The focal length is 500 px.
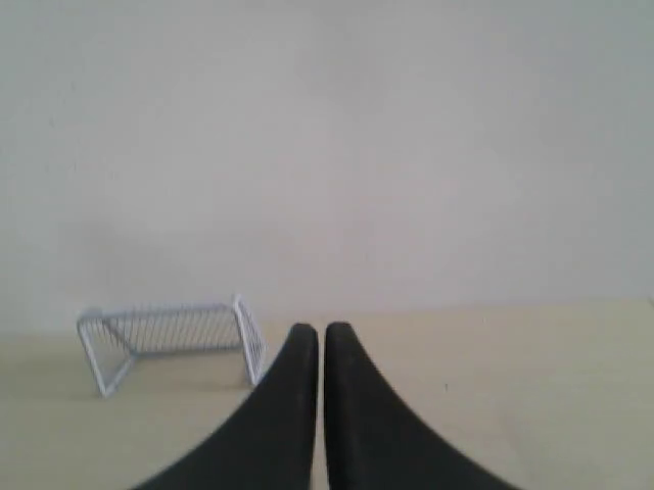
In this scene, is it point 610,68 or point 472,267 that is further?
point 472,267

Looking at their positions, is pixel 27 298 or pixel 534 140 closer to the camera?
pixel 534 140

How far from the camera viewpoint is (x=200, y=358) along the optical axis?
716 mm

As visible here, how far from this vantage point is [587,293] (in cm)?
72.0

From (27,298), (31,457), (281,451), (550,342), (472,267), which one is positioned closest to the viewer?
(281,451)

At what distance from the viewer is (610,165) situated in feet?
2.099

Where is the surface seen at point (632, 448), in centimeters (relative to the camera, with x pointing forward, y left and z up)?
(48.1, -29.1, -21.3)

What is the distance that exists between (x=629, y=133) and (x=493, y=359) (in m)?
0.325

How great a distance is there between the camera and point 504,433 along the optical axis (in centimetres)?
51.9

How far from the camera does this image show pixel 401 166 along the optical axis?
66.2cm

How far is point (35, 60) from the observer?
2.116 feet

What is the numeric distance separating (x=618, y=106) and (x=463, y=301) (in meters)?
0.324

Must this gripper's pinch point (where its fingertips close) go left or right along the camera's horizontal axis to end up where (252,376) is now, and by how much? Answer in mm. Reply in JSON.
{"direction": "left", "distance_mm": 90}

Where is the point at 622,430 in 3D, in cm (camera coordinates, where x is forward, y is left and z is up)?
(50.3, -29.4, -20.4)

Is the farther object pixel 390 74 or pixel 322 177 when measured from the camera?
pixel 322 177

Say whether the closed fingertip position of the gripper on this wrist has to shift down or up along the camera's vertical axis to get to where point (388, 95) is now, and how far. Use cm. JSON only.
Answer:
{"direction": "up", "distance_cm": 19.2}

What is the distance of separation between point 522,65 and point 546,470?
0.436m

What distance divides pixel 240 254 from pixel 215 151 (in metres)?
0.157

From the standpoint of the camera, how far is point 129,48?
630 millimetres

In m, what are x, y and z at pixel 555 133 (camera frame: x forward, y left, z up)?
(0.629, -0.285, 0.113)

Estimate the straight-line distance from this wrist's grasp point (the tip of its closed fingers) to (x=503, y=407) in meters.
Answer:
0.501

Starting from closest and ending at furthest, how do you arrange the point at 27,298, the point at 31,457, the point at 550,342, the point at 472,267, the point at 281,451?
the point at 281,451 → the point at 31,457 → the point at 550,342 → the point at 472,267 → the point at 27,298

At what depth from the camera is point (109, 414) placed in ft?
2.056

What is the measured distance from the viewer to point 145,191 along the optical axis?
2.322ft

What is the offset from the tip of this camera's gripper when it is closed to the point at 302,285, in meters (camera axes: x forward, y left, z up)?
(0.632, 0.033, -0.059)

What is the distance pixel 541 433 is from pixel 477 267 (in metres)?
0.252

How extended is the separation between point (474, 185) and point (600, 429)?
1.019 ft
